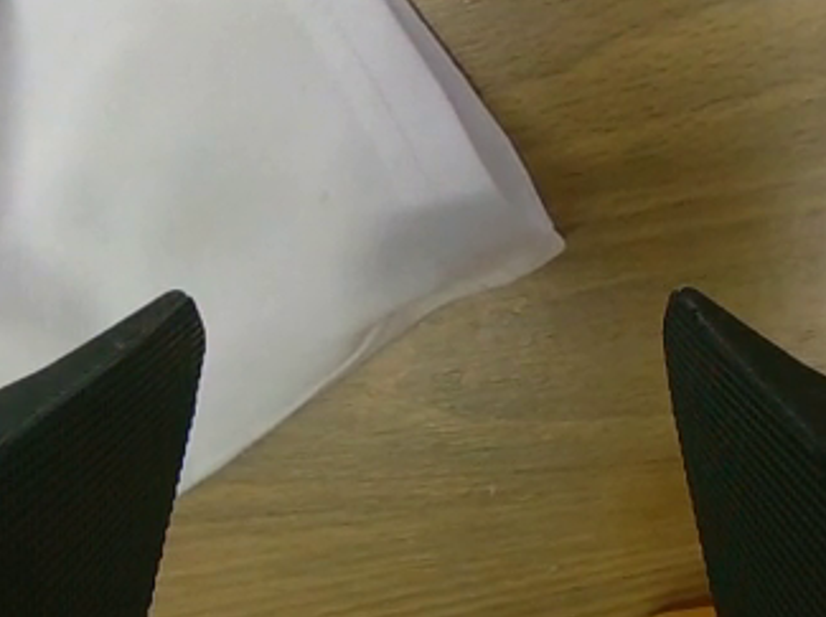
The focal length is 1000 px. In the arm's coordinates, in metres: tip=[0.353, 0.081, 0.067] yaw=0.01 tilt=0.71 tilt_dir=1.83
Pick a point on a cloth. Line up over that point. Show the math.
Cloth: at (21, 41)
Spot straight below the gripper: (491, 228)
Error right in the image ≈ -0.101 m
Error up in the image ≈ 0.038 m
Image right, in the arm's axes = (cos(yaw), sin(yaw)) = (cos(0.01), sin(0.01)) = (1.000, 0.010)
Image up, in the arm's axes = (-sin(yaw), cos(yaw)) = (-0.010, 1.000)
Move = error right × image right + error up × image up = -0.101 × (1.000, 0.010) + 0.038 × (-0.010, 1.000) = (-0.101, 0.037) m
Goal = tip + move = (0.353, 0.081) + (-0.101, 0.037) = (0.252, 0.118) m
Length of the move = √((-0.101)² + 0.037²) = 0.108 m
Lined up to begin with (within 0.02 m)? 0.108 ≥ 0.02, so no
